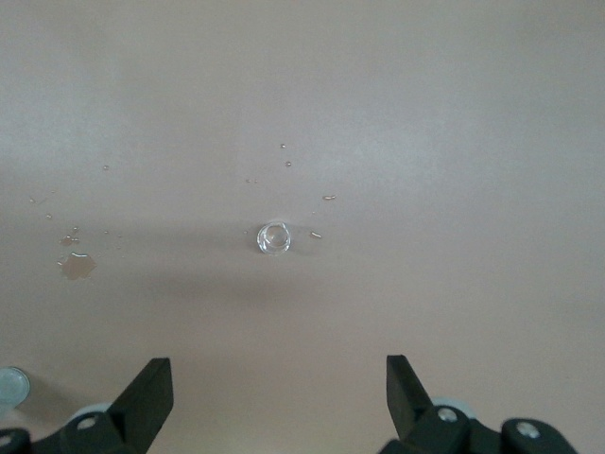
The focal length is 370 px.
Operator: camera to the surface at (252, 224) longer than camera to the surface at (459, 432)?
Robot: Yes
Operator: camera to the surface at (128, 410) longer than camera to the surface at (458, 72)?
Robot: No
Operator: how far between the surface at (117, 27) and the surface at (146, 250)
Robot: I get 14.4 in.
Operator: Could you estimate how far the surface at (117, 27) is from the camera?
Robot: The surface at (117, 27) sits about 23.1 in away.
Operator: In this picture, how far from the camera is the surface at (146, 250)?
Robot: The camera is 24.8 in from the surface at (146, 250).
